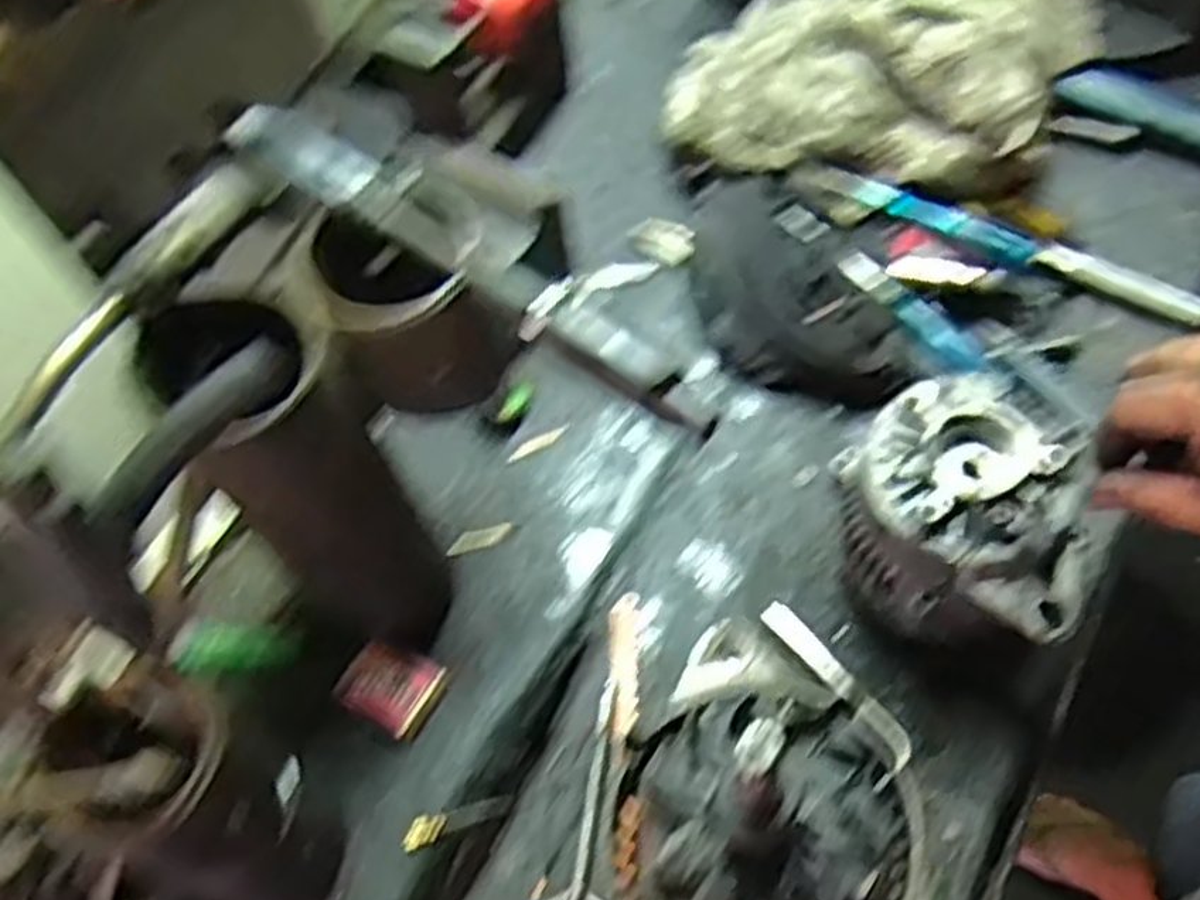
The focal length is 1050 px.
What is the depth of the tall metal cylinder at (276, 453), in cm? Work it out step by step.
Endpoints: (196, 299), (419, 653)
Actual size ≈ 22.4 cm
Apparent size = sqrt((419 - 196)^2 + (653 - 299)^2) = 418 px
Depth = focal length * actual size / apparent size = 1050 * 22.4 / 418 = 56.3 cm
